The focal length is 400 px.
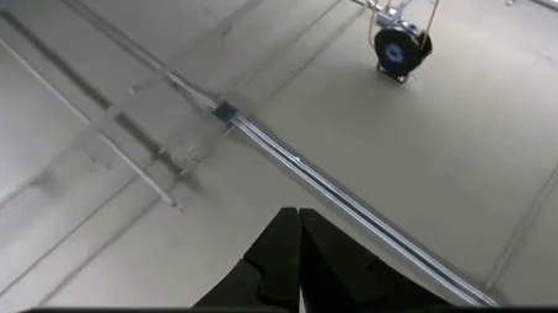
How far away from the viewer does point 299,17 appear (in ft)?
1.439

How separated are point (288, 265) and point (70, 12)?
0.497 metres

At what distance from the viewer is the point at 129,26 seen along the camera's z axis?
44.3cm

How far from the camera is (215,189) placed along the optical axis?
13.06 inches

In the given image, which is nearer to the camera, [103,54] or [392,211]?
[392,211]

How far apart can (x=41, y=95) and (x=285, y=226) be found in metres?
0.396

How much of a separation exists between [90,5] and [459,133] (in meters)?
0.429

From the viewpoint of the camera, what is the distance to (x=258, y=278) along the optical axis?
2.62 inches

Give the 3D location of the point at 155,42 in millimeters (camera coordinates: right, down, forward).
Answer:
(-135, -124, 428)

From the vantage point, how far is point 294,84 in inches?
15.31

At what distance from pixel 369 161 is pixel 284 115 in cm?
8.7

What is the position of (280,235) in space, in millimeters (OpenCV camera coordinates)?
(0, 17, 86)

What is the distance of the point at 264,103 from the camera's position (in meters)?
0.377

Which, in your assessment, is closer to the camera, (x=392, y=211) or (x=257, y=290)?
(x=257, y=290)

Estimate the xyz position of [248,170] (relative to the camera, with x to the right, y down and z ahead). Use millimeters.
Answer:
(-26, 12, 340)

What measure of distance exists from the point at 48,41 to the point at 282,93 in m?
0.275

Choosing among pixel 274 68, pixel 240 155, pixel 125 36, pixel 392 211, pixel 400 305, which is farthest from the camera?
pixel 125 36

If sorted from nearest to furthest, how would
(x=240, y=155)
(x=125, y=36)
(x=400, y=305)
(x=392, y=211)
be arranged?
(x=400, y=305) < (x=392, y=211) < (x=240, y=155) < (x=125, y=36)

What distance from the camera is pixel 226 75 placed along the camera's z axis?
1.310 ft

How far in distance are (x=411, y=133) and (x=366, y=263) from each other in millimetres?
301

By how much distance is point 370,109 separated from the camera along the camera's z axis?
36.9cm

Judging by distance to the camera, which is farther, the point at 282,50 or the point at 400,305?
the point at 282,50

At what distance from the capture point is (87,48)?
1.398 feet
